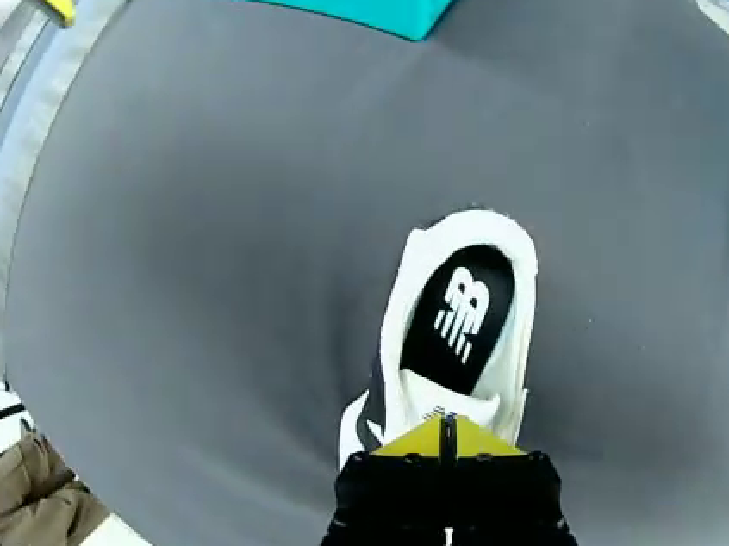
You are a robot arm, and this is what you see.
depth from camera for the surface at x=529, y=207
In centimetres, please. That's 26.5 cm.
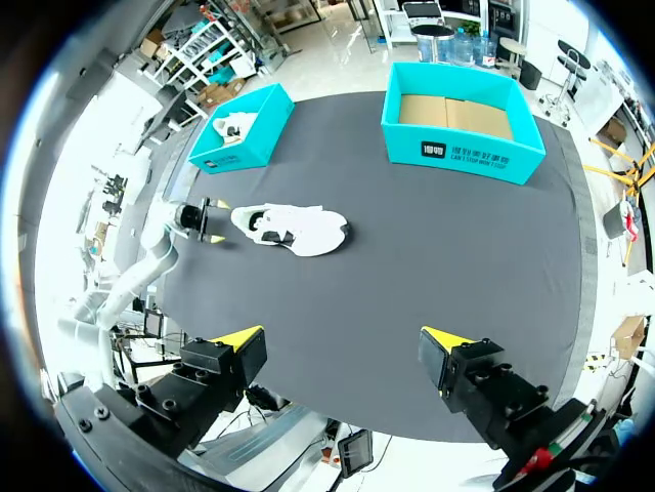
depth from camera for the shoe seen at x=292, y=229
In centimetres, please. That's 47.5 cm.
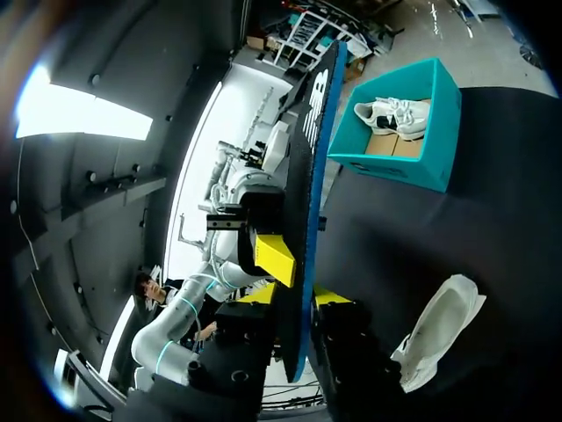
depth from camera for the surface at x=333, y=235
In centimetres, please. That's 66.2 cm.
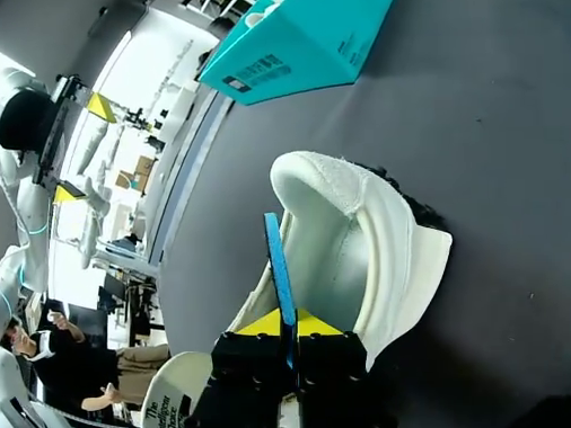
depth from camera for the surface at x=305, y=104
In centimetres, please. That's 33.3 cm.
